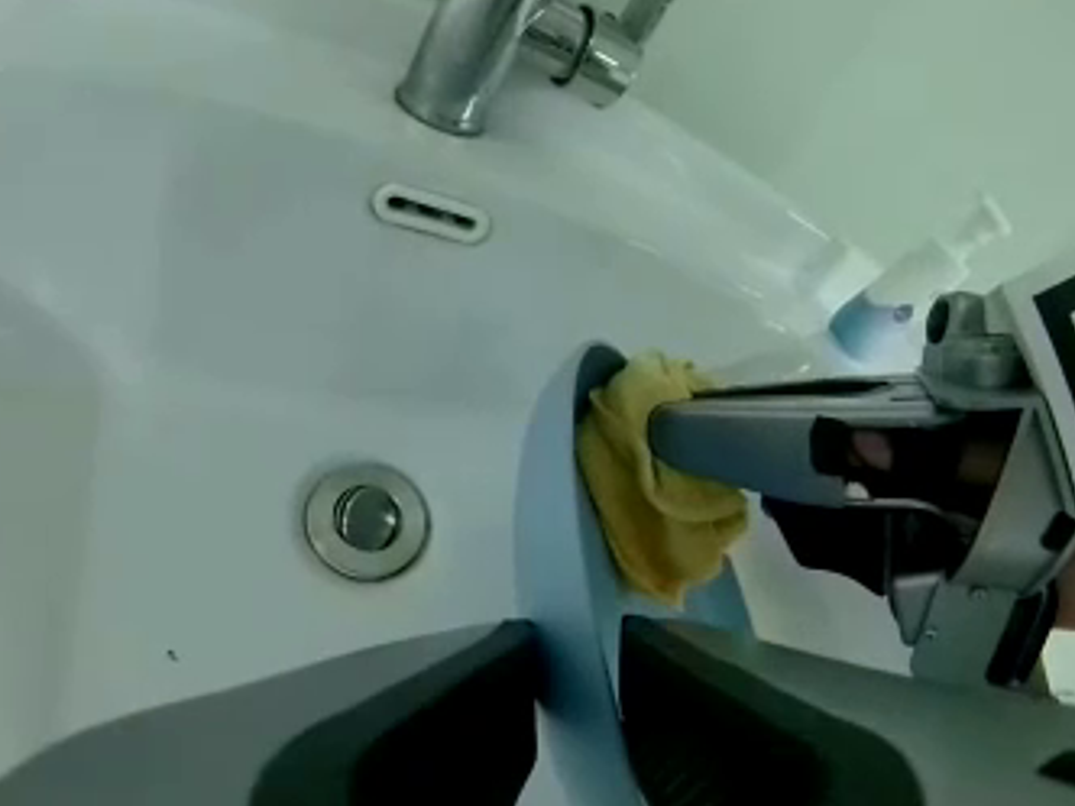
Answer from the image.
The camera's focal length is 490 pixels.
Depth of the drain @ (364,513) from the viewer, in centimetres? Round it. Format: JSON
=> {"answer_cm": 23}
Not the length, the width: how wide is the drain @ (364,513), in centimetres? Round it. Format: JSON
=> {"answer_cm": 6}
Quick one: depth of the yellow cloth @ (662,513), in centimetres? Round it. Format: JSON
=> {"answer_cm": 19}
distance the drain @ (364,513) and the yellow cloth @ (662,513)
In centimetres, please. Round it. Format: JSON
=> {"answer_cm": 15}
